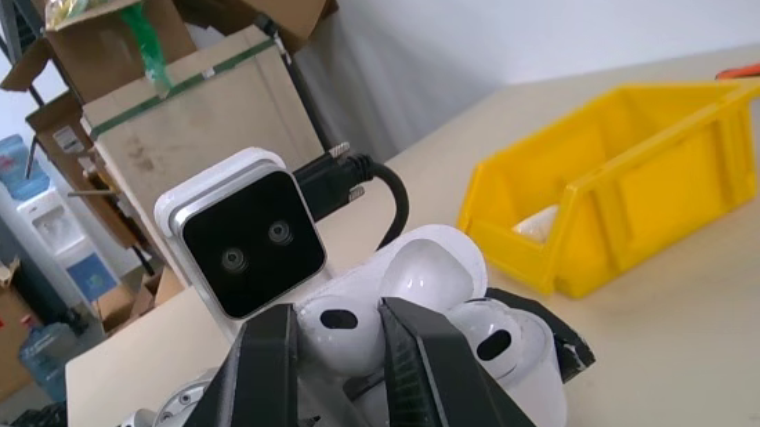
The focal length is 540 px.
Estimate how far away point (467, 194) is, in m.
0.445
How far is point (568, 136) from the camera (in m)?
0.449
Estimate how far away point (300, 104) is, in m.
1.186
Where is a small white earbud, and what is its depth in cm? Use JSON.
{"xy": [494, 335], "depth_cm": 11.2}
